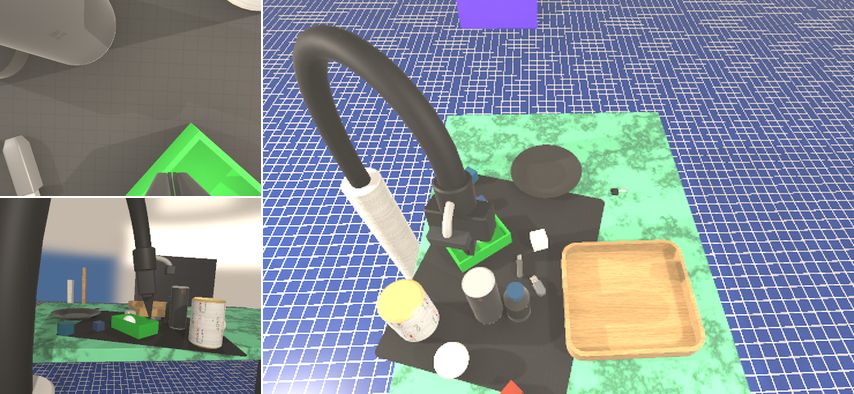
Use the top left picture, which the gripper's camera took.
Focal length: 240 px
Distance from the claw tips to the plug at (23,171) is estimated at 97 mm.
